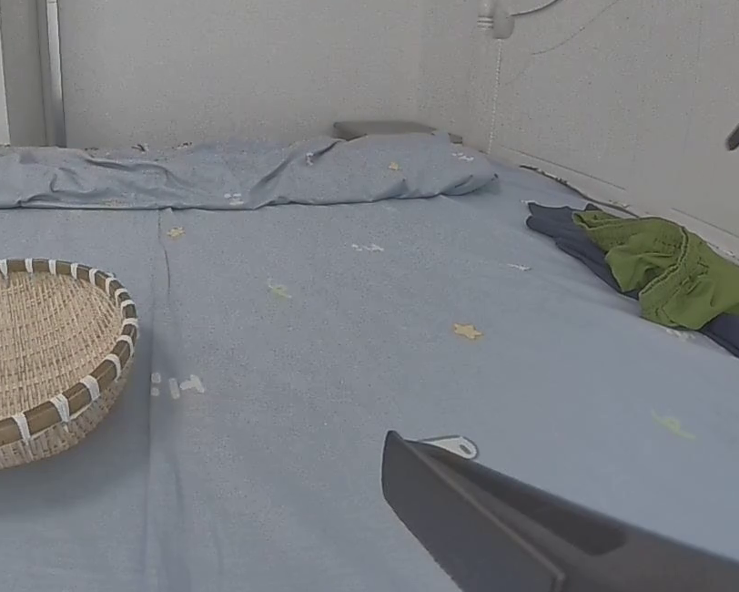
What's the spatial distance between pixel (149, 460) and pixel (173, 511)?
(A) 2in
(B) 1in
(C) 4in
Answer:
(A) 2in
Depth of pixel (149, 460) from the viewer?
(A) 12in
(B) 9in
Answer:
(A) 12in
Tell me the distance from the viewpoint to pixel (420, 410).
(A) 8in
(B) 76in
(C) 17in
(D) 36in
Answer:
(C) 17in
Range to pixel (173, 511)?
(A) 19in
(B) 33in
(C) 11in
(D) 7in
Answer:
(C) 11in
Quick one: depth of pixel (158, 431)?
(A) 8in
(B) 13in
Answer:
(B) 13in
Give the range difference of pixel (175, 149) relative to pixel (95, 168).
(A) 18in
(B) 8in
(C) 12in
Answer:
(B) 8in
From where this photo was taken, how far away is pixel (253, 35)?
(A) 31in
(B) 65in
Answer:
(B) 65in
Pixel (158, 431) to pixel (420, 410), how far?
(A) 16in
(B) 9in
Answer:
(B) 9in
